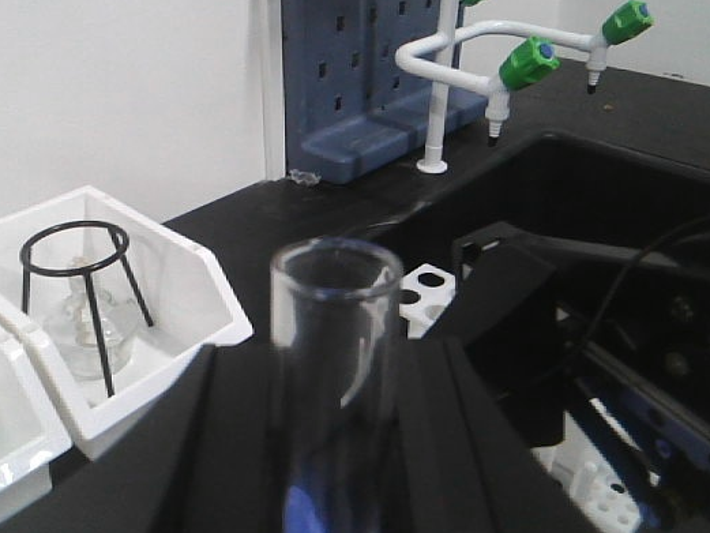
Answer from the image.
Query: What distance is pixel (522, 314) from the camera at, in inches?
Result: 8.4
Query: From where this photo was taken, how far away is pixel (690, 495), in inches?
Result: 7.9
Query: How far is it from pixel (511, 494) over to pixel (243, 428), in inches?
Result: 1.5
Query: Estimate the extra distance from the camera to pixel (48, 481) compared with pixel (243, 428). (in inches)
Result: 15.0
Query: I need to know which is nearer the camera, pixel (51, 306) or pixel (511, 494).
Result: pixel (511, 494)
